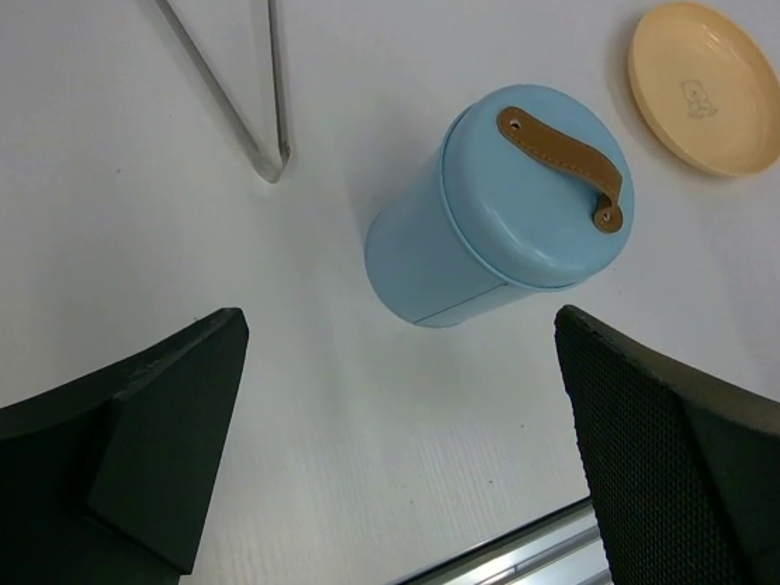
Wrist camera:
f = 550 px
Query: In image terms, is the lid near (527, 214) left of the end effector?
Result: no
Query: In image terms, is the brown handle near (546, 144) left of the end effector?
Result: no
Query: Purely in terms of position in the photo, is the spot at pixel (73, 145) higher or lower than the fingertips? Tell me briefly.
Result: The spot at pixel (73, 145) is higher in the photo.
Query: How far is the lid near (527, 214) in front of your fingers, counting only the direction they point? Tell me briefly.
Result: Around 9.7 centimetres forward.
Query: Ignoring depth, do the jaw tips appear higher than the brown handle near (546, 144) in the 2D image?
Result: No.
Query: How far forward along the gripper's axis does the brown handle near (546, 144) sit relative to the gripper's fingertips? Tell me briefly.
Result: Still 12.9 centimetres.
